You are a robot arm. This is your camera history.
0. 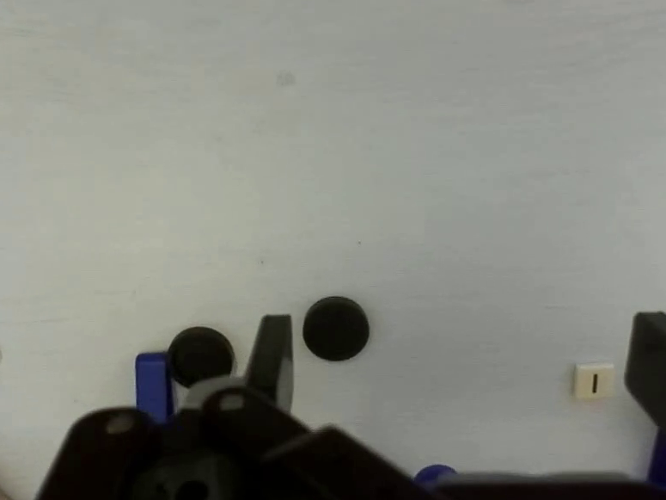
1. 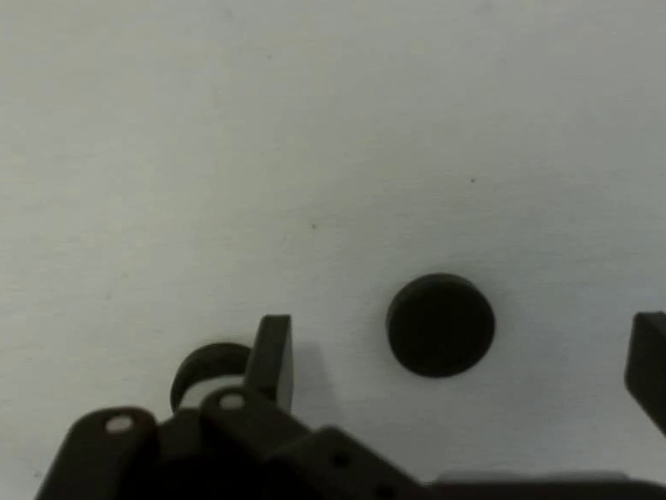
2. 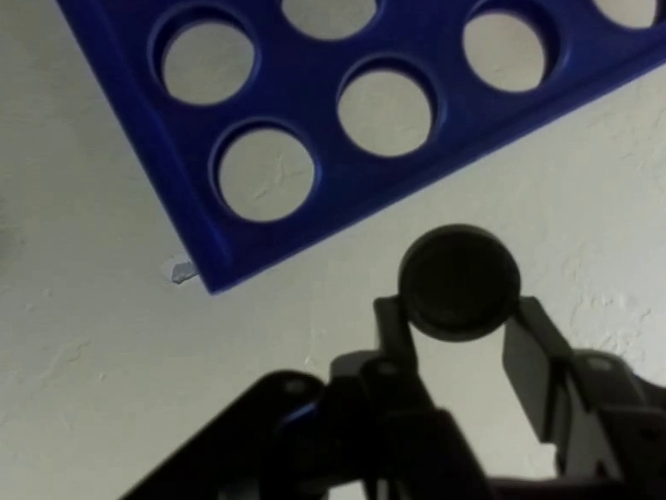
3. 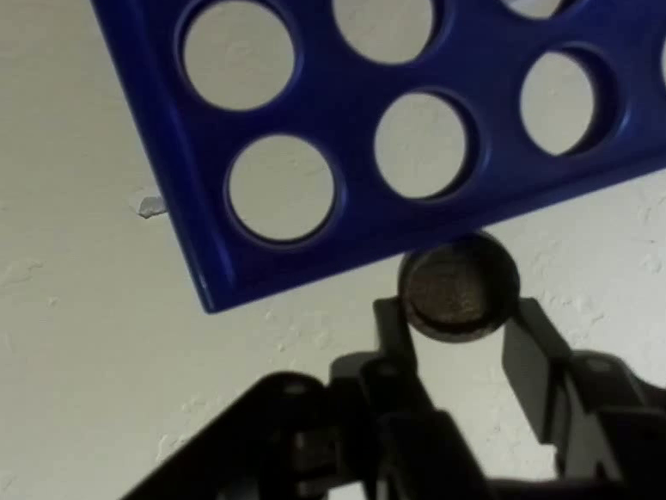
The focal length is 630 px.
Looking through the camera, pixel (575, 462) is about 114 millimeters away.
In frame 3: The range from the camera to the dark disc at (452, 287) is 167 millimeters.
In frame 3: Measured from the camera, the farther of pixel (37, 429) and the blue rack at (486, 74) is pixel (37, 429).
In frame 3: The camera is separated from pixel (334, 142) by 143 millimeters.
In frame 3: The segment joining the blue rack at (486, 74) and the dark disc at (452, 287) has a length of 55 millimeters.
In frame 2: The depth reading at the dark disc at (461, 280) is 168 millimeters.
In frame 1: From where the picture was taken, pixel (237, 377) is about 181 millimeters away.
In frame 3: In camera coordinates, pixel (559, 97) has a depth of 320 millimeters.
